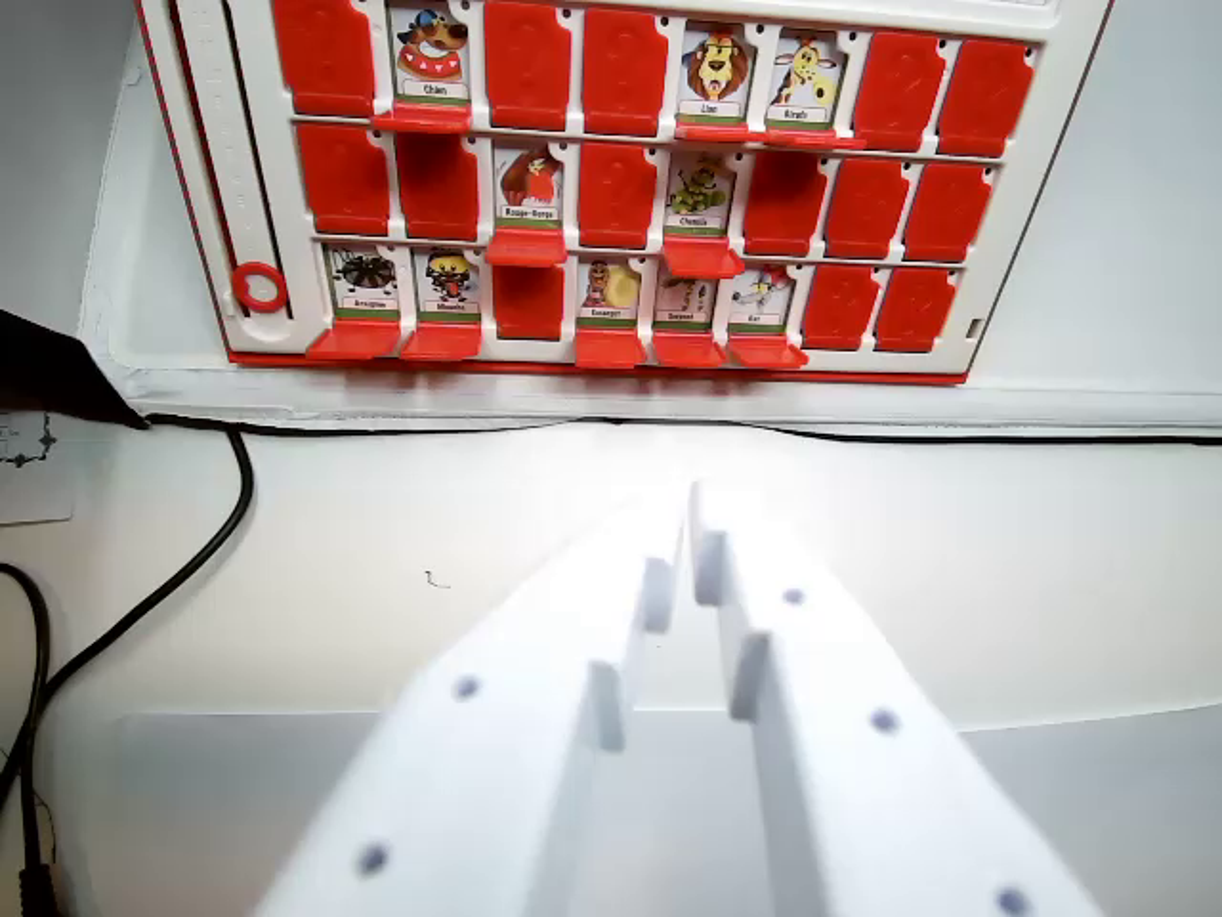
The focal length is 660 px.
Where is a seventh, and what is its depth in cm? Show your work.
Pixel: (898, 86)
Opposite edges: (861, 84), (934, 99)
Size in pixels = sqrt((934 - 861)**2 + (99 - 84)**2) = 75 px
Actual size ~ 2.7 cm
Distance = focal length * actual size / size in pixels = 660 * 2.7 / 75 = 23.8 cm
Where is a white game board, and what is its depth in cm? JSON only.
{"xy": [995, 274], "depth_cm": 26.6}
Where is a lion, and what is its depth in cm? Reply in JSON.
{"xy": [715, 67], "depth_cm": 22.6}
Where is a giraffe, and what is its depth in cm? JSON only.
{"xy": [804, 77], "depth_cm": 22.9}
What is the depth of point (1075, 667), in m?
0.29
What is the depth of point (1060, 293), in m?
0.29
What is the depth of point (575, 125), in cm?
22.5
